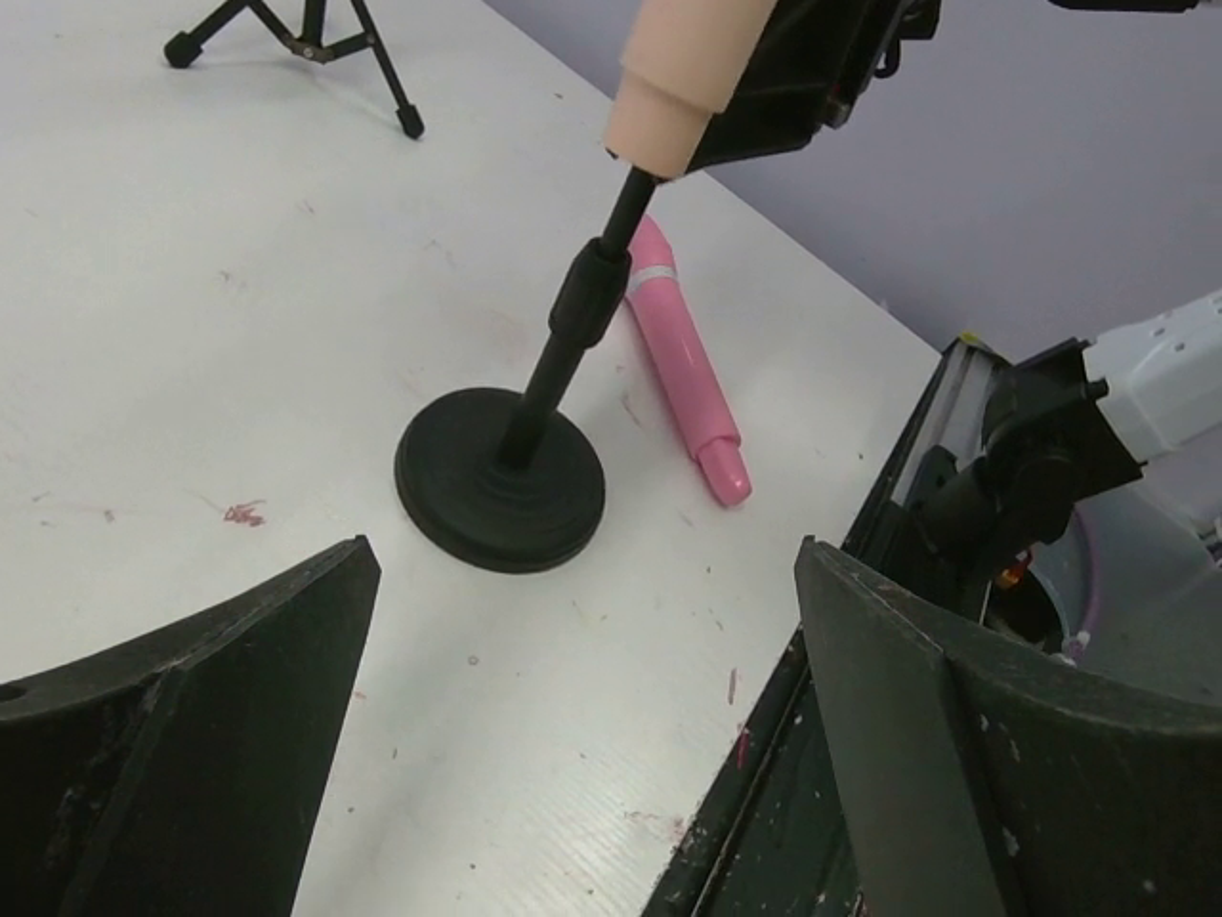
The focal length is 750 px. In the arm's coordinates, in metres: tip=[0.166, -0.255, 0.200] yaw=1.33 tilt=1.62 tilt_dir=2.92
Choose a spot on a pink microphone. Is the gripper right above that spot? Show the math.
Pink microphone: at (686, 373)
Where the gripper would land: (405, 832)
Offset right in the image ≈ 0.116 m
Offset up in the image ≈ 0.273 m
Image right, in the arm's axes = (cos(yaw), sin(yaw)) = (cos(1.33), sin(1.33)) = (0.238, 0.971)
Image up, in the arm's axes = (-sin(yaw), cos(yaw)) = (-0.971, 0.238)
Move = offset right · image right + offset up · image up = 0.116 · (0.238, 0.971) + 0.273 · (-0.971, 0.238) = (-0.237, 0.178) m
Target = tip + move = (0.166, -0.255) + (-0.237, 0.178) = (-0.071, -0.077) m
Distance to move = √((-0.237)² + 0.178²) = 0.296 m
Lined up (within 0.02 m)? 0.296 ≥ 0.02, so no
